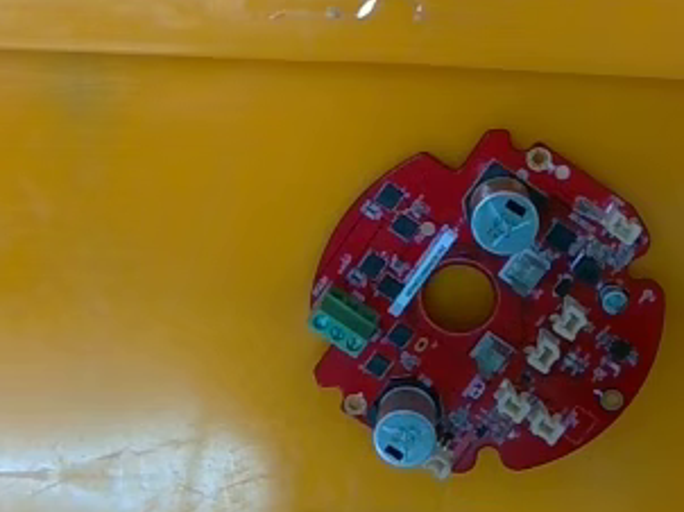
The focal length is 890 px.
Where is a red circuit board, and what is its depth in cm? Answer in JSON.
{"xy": [490, 384], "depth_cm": 23.9}
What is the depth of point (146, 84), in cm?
22.2
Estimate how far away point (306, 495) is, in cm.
26.0
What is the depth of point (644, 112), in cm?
23.1
